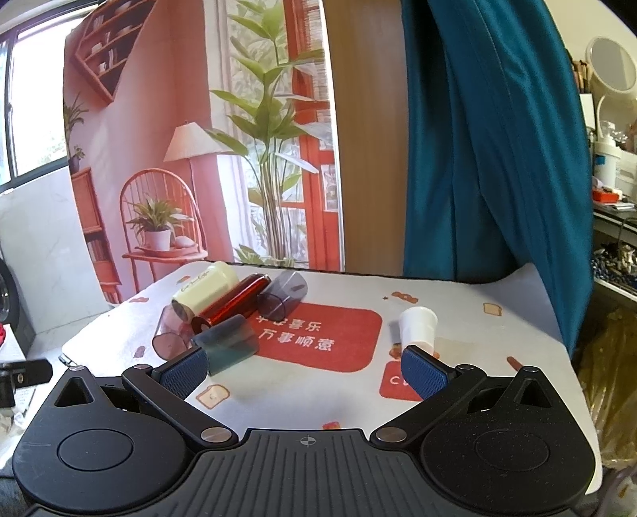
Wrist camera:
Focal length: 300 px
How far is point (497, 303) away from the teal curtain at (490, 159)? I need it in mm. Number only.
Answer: 286
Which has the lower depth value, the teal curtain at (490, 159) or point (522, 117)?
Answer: point (522, 117)
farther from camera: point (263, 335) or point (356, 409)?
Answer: point (263, 335)
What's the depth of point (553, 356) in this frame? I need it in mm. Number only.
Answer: 348
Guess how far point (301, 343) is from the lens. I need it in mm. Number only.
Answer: 485
